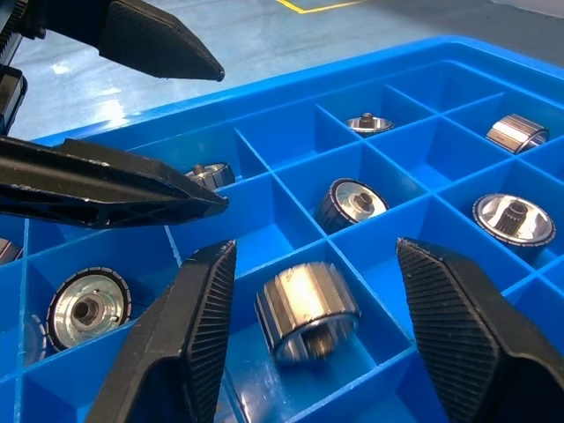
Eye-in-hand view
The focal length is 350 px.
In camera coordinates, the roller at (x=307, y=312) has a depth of 12.4 cm.
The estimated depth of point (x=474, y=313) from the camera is 6.6 cm.
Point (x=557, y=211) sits 16.8 cm from the camera.
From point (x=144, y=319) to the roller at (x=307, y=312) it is 6.9 cm.
